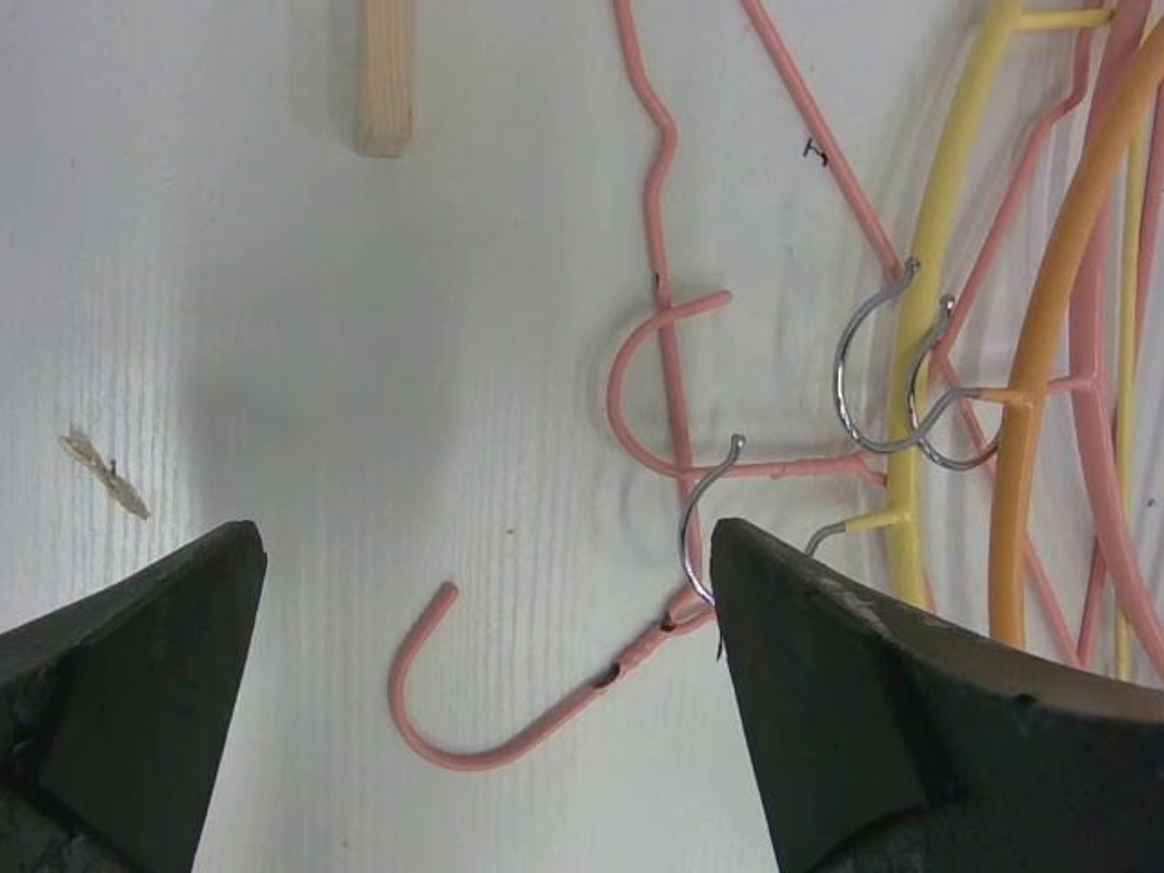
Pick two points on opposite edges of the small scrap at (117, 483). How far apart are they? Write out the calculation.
Physical span: about 3.0 cm
Edge pixels: (67, 433), (148, 514)
Span in the image = sqrt((148 - 67)^2 + (514 - 433)^2) = 115 px
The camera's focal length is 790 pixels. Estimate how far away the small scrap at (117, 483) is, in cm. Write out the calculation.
Distance from the camera = focal length * physical span / span in the image = 790 * 3.0 / 115 = 20.6 cm
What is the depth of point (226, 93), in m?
0.21
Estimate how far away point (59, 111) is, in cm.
20.3
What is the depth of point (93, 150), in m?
0.20
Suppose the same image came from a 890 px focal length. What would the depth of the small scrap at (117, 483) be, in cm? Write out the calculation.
Distance from the camera = focal length * physical span / span in the image = 890 * 3.0 / 115 = 23.2 cm
